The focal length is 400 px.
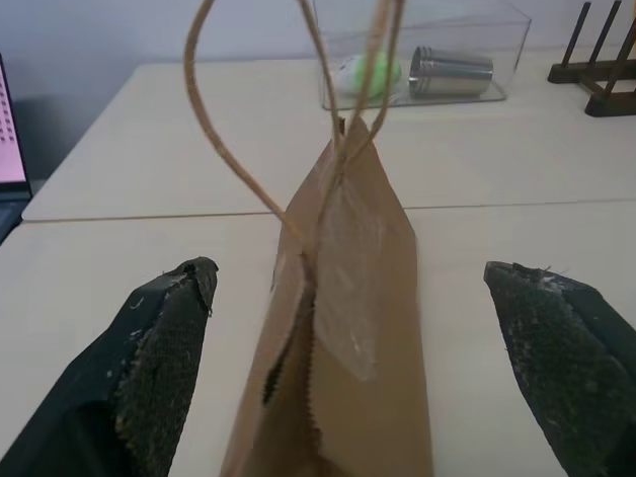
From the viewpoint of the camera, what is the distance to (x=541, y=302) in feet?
0.260

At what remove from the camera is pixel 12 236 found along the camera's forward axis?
33.3cm

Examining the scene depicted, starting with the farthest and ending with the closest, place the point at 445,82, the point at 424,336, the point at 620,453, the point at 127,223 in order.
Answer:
the point at 445,82
the point at 127,223
the point at 424,336
the point at 620,453

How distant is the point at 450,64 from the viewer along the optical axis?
46.3cm

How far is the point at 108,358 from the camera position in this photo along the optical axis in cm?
6.2

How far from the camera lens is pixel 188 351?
83 mm

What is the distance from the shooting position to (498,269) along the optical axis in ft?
0.324

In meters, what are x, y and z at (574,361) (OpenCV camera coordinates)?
(0.045, 0.021, 0.069)

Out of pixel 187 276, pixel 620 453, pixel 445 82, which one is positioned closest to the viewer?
pixel 620 453

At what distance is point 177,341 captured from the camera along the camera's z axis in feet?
0.255

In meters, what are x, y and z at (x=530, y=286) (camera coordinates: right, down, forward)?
(0.045, 0.010, 0.084)

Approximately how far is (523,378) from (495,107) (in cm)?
45.8

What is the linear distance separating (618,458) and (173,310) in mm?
78

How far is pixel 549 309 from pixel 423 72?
445mm

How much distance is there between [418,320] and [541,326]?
0.165m

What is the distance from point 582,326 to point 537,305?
0.044ft

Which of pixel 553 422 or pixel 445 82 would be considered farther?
pixel 445 82

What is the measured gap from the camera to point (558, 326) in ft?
0.241

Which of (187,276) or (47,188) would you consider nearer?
(187,276)

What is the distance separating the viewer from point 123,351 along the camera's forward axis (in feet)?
0.207

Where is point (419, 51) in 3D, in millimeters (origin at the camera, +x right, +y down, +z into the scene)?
(115, -212, 452)

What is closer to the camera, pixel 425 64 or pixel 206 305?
pixel 206 305
